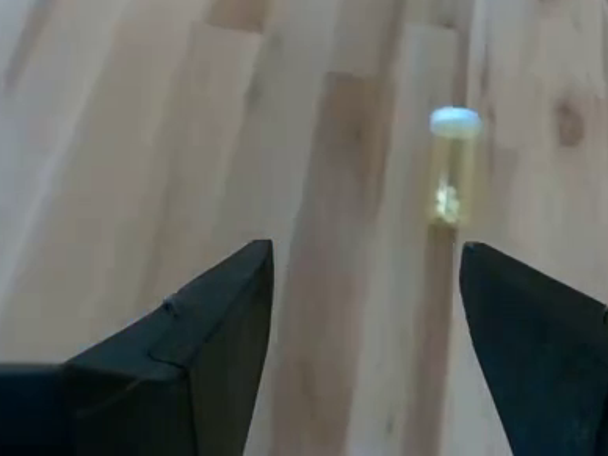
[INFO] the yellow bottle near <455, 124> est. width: 2.5 centimeters
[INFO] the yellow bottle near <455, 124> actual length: 6.4 centimeters
